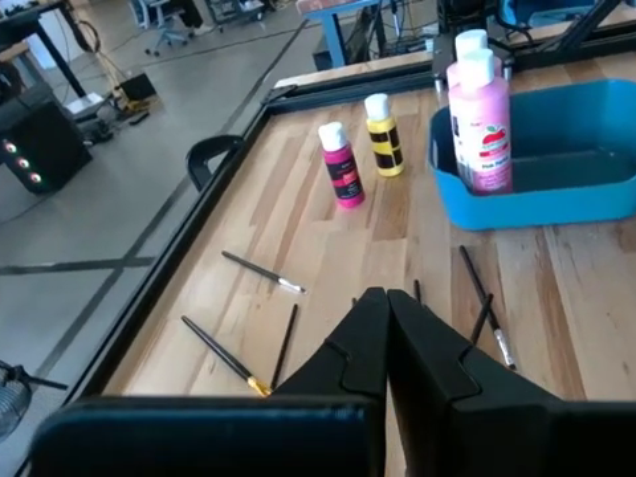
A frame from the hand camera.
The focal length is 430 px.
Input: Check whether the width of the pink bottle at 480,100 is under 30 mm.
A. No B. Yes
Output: A
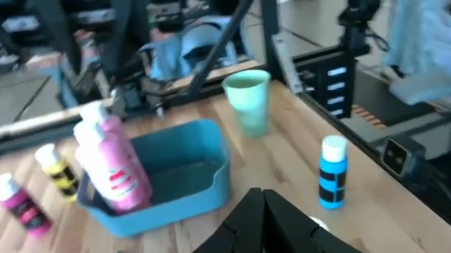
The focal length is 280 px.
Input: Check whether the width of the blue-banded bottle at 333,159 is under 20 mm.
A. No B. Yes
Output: A
